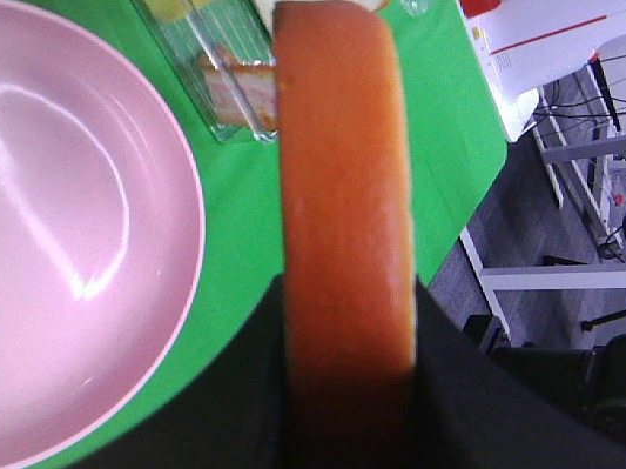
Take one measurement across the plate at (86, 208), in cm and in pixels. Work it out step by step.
Actual size ≈ 19.0 cm
Edge pixels: (85, 32), (85, 434)
Size in pixels = 434 − 32 = 402 px
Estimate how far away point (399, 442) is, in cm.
7.7
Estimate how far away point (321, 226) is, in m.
0.07
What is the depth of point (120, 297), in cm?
31.0
